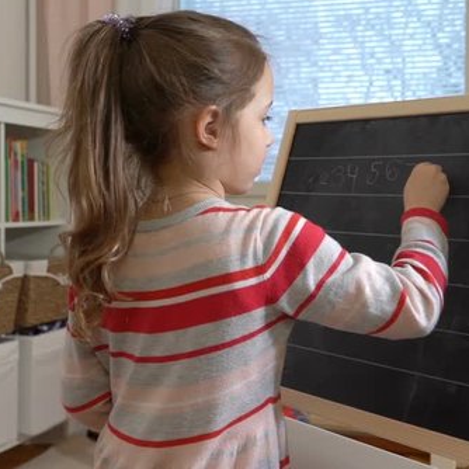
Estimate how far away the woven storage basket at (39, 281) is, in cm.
288.9
